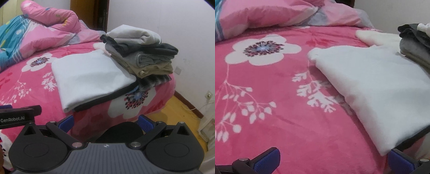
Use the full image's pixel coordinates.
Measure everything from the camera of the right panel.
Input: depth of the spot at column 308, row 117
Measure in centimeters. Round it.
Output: That's 27 cm.
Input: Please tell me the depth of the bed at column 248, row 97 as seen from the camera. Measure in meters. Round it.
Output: The depth is 0.30 m.
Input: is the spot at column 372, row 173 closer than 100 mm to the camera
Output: no
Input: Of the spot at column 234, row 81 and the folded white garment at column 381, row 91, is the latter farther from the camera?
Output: no
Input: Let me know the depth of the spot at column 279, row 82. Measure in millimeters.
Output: Somewhere near 349 mm.
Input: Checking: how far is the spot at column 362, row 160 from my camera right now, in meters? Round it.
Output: 0.22 m from the camera.
